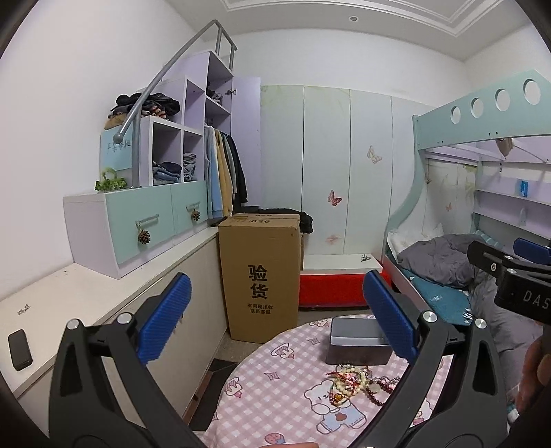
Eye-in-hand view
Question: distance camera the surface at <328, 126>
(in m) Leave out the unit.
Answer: 1.62

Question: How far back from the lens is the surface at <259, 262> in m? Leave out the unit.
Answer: 1.13

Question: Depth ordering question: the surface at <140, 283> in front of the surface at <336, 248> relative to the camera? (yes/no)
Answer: Yes.

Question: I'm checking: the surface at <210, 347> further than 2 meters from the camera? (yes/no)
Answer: No.

